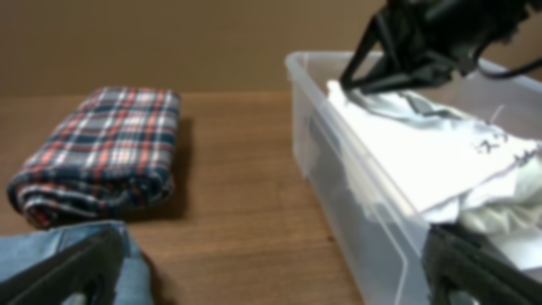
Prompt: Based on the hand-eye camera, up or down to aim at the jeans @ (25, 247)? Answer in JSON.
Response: {"answer": "down"}

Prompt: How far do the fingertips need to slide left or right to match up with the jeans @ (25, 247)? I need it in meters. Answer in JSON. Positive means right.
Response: {"right_m": -0.170}

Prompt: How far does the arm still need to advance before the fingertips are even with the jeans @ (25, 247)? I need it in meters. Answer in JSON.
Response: {"answer_m": 0.082}

